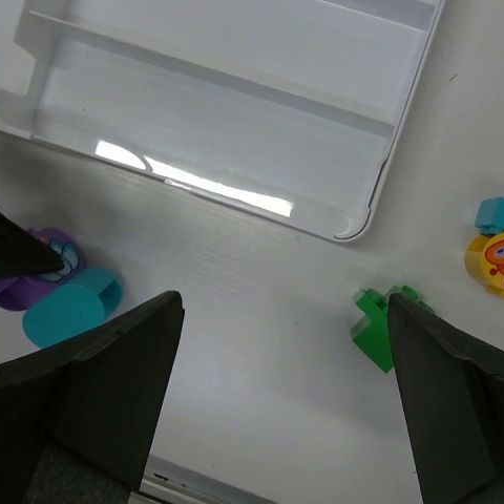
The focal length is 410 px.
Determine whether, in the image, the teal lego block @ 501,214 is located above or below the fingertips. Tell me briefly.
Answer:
The teal lego block @ 501,214 appears above the fingertips in the image.
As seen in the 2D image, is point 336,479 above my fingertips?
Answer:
No.
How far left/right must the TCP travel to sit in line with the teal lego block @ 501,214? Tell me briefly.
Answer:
Something like 5.3 inches right.
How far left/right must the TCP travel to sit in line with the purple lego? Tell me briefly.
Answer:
Something like 7.2 inches left.
